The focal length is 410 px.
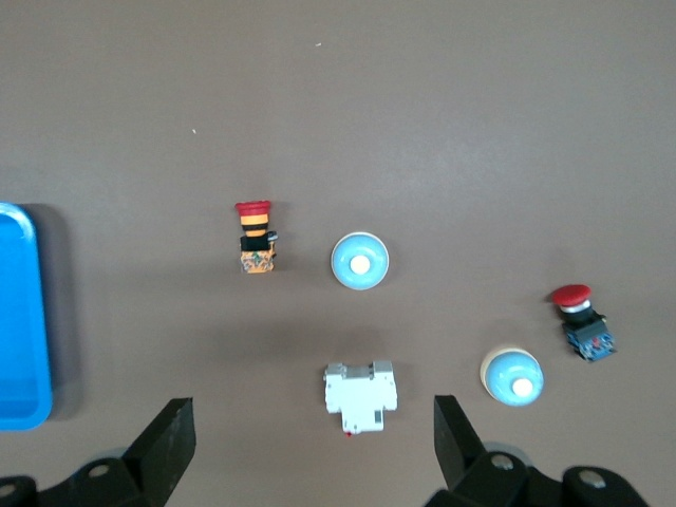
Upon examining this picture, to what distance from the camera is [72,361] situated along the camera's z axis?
0.492 metres

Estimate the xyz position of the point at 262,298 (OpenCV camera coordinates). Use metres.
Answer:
(-0.090, 0.050, 0.473)

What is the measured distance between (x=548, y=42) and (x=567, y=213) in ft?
0.598

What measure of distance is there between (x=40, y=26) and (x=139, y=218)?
235mm

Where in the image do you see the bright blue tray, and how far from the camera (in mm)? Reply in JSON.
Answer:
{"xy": [21, 318], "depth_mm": 485}

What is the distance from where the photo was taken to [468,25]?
42.9cm

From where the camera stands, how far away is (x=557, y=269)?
0.453m

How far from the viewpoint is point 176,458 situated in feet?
0.436

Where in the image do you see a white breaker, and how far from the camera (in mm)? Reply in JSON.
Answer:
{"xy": [362, 397], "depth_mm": 443}

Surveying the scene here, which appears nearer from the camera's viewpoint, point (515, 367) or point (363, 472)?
point (515, 367)

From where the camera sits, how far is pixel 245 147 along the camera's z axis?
0.455 m

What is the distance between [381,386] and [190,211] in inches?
11.38

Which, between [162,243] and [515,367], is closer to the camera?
[515,367]

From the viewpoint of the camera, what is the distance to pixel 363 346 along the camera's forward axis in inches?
18.64

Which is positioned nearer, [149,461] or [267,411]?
[149,461]

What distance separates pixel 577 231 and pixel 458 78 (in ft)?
0.694

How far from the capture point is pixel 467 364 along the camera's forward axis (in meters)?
0.470

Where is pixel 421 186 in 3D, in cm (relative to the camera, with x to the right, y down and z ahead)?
(9.0, -7.6, 45.0)

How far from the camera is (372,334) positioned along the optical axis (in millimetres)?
472
